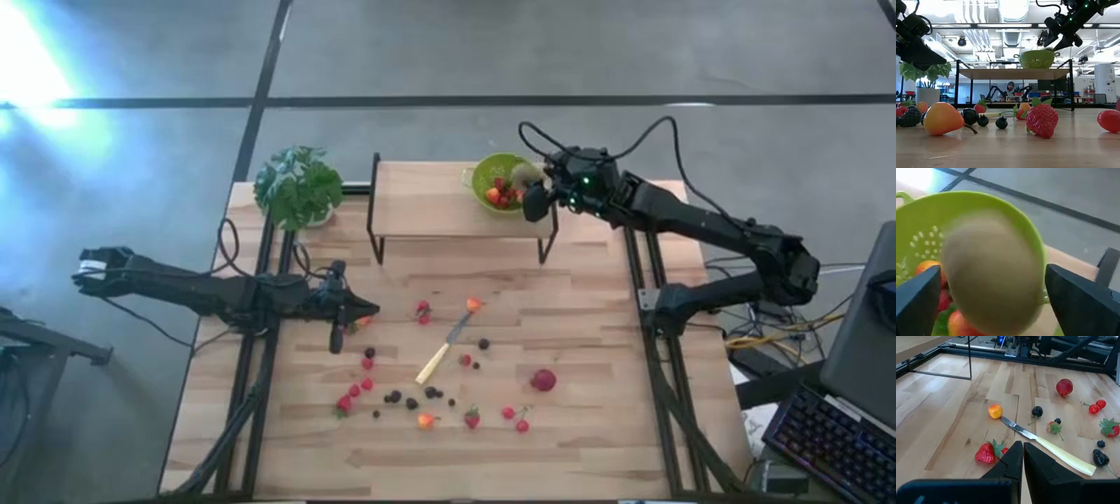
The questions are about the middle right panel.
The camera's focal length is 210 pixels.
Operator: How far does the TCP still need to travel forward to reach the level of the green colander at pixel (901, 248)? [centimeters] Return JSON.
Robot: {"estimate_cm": 9.4}
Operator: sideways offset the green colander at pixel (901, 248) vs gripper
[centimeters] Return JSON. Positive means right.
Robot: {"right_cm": -8.5}
